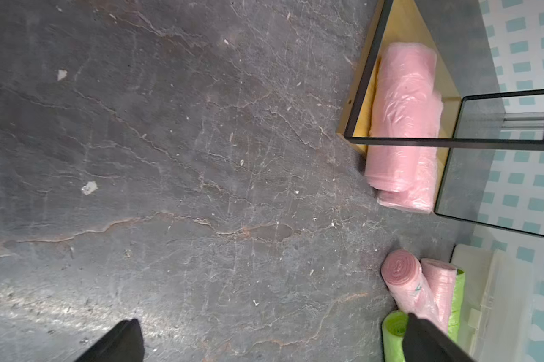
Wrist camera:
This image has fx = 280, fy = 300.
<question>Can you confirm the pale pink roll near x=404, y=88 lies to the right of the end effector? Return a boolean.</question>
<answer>true</answer>
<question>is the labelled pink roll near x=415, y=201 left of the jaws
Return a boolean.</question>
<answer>false</answer>
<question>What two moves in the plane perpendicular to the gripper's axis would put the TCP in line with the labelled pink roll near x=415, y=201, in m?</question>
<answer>right: 0.168 m / down: 0.080 m</answer>
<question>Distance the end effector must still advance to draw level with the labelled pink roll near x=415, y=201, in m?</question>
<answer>about 0.216 m</answer>
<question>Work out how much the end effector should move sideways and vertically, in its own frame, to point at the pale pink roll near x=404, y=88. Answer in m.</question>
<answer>right: 0.141 m / up: 0.034 m</answer>
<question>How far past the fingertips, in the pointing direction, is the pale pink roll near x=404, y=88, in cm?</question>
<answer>about 23.9 cm</answer>
